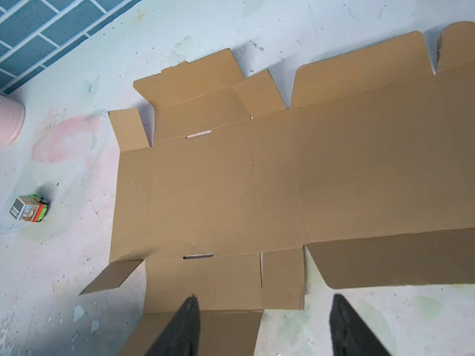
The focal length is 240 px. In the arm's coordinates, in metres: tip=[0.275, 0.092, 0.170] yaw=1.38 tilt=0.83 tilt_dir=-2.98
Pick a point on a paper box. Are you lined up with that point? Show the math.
Paper box: at (396, 161)
Where the gripper would land if lowered straight down: (317, 273)
Gap right in the picture ≈ 0.085 m
Gap up in the picture ≈ 0.099 m
Picture right, in the arm's axes = (cos(yaw), sin(yaw)) = (cos(1.38), sin(1.38)) = (0.190, 0.982)
Picture up, in the arm's axes = (-sin(yaw), cos(yaw)) = (-0.982, 0.190)
Move = gap right × picture right + gap up × picture up = 0.085 × (0.190, 0.982) + 0.099 × (-0.982, 0.190) = (-0.081, 0.102) m
New position = tip + move = (0.275, 0.092) + (-0.081, 0.102) = (0.194, 0.194) m
Distance to move = √((-0.081)² + 0.102²) = 0.130 m
Lined up (within 0.02 m)? 0.130 ≥ 0.02, so no
